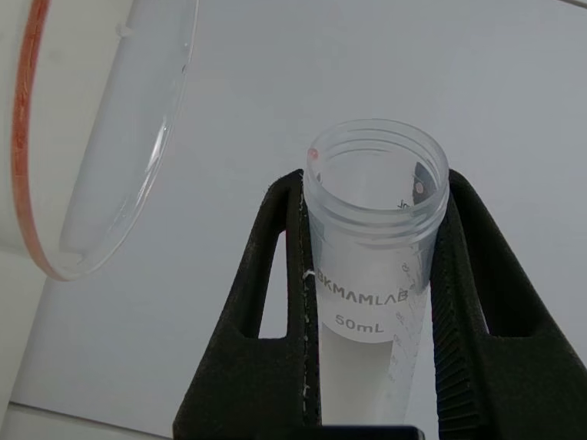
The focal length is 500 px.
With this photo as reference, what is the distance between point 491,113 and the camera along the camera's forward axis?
0.37 m

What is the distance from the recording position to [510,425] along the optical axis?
90 mm

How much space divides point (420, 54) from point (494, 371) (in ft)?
1.05

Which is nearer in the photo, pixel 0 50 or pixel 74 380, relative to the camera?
pixel 0 50

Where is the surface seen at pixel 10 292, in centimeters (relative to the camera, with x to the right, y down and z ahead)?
(-16.4, 4.2, 30.3)

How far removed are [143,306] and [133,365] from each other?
4.1 centimetres

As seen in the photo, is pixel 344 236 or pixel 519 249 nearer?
pixel 344 236

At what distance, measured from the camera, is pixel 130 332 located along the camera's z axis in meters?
0.36

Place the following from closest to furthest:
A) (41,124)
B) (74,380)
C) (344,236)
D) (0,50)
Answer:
(344,236) → (0,50) → (41,124) → (74,380)

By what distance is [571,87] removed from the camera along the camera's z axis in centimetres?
37.6

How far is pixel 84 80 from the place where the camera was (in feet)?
1.06

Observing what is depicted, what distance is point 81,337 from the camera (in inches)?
14.13

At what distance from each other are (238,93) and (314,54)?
2.53 inches

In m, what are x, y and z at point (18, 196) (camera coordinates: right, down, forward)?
(-0.147, -0.013, 0.278)

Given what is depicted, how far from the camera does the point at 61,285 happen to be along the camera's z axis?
1.182 feet

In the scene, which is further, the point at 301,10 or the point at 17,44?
the point at 301,10

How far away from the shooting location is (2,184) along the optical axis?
0.26 metres

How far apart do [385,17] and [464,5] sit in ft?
0.21

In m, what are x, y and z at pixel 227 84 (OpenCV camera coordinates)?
(-0.048, -0.100, 0.369)

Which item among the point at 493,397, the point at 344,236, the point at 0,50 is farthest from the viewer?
the point at 0,50

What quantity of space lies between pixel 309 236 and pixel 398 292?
1.31 inches

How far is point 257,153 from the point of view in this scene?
1.207 feet

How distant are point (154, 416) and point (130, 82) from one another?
0.780 feet
